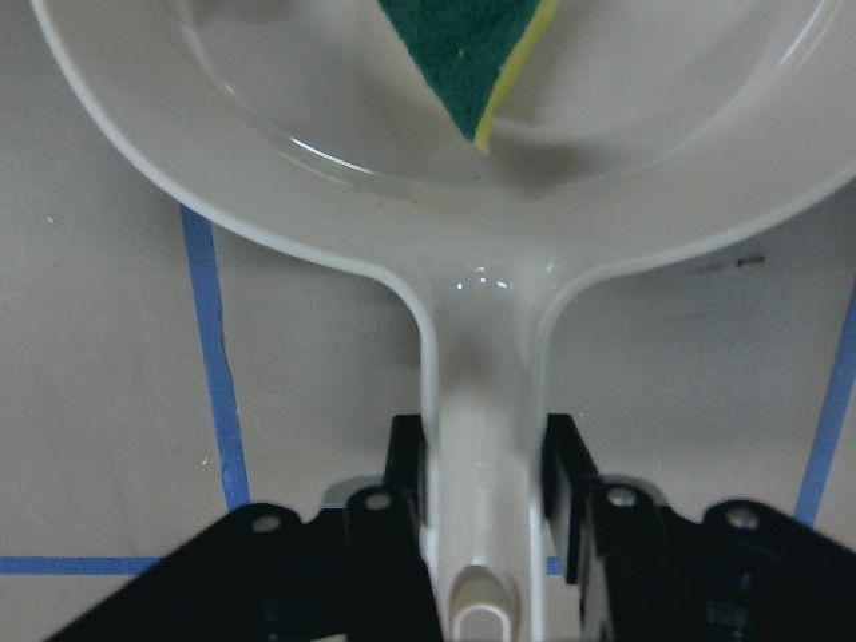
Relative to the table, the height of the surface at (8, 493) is 0 inches.
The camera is 9 inches above the table.
